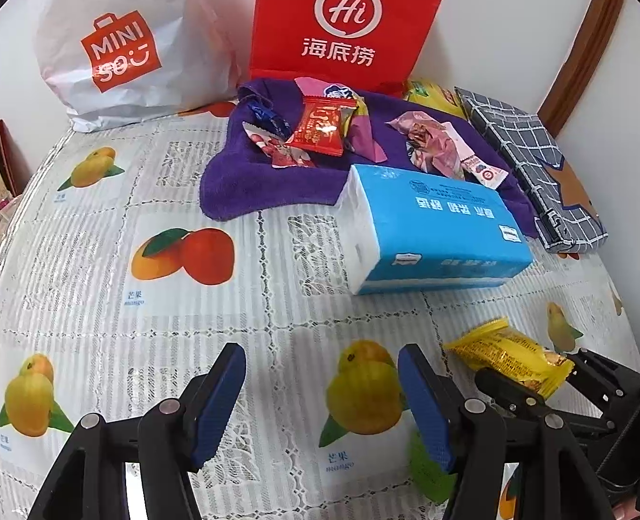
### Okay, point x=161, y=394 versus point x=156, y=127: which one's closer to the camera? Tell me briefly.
Point x=161, y=394 sits closer.

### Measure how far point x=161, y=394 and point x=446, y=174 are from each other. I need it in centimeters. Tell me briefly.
roughly 33.1 centimetres

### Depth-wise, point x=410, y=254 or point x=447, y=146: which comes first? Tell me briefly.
I'd say point x=410, y=254.

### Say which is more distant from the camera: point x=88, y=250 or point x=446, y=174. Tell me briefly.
Point x=446, y=174 is the farther one.

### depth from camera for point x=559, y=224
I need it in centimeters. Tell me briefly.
It's roughly 28.5 centimetres from the lens.

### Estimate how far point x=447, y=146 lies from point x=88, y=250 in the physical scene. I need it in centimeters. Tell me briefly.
~36.8 centimetres

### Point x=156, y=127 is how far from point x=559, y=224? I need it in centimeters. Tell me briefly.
Roughly 52.4 centimetres in a straight line.

